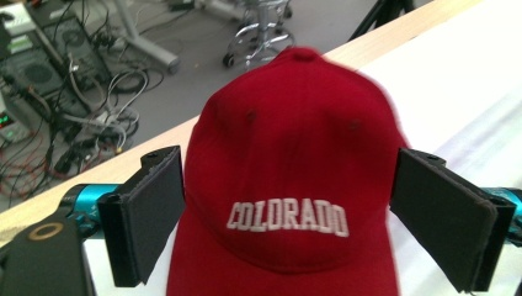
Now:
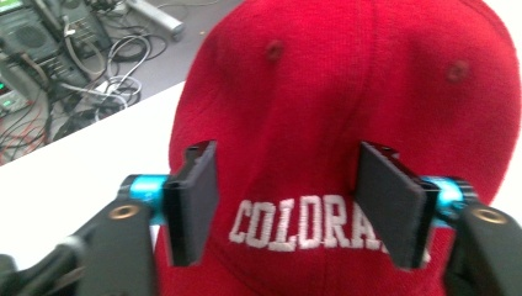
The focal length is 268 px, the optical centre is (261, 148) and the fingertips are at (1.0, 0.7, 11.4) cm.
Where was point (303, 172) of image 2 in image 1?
[269, 185]
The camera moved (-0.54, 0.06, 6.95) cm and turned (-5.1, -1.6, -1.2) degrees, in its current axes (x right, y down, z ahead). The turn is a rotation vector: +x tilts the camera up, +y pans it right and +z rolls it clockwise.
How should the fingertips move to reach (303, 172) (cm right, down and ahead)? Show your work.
Same point in image 1: (269, 185)
Lens distortion: small
With the camera's turn undone = (269, 185) rotated by (5.1, 1.6, 1.2) degrees = (276, 161)
Parallax in x = 276 − 303 = -27 px
Pixels from centre = 276 − 261 = 15 px
Depth = (focal length × move right − pixels from centre × move ahead) / parallax = (268 × (-0.54) − 15 × 6.95) / (-27) = (-144.72 − 104.25) / (-27) = -248.97 / (-27) = 9.2 cm
Right of the camera = (x − centre x) × depth / focal length = (303 − 261) × 9.2 / 268 = 1.4 cm
Down from the camera = (y − centre y) × depth / focal length = (172 − 148) × 9.2 / 268 = 0.8 cm
From the fingertips = (right, down, depth) − fingertips = (1.4, 0.8, 9.2) − (1.0, 0.7, 11.4) = (0.4, 0.1, -2.2) cm
Between the fingers? yes
